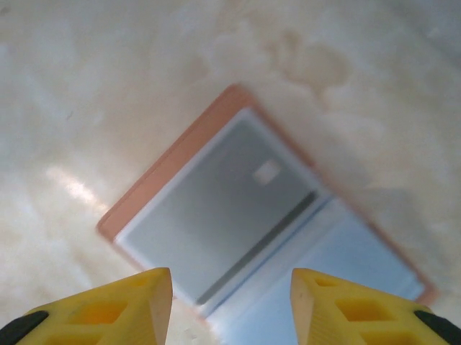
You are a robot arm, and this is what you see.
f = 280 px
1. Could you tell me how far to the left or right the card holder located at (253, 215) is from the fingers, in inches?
right 0.4 in
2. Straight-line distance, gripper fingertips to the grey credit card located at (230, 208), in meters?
roughly 0.051 m
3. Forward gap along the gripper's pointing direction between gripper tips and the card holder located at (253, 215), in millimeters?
roughly 50 mm
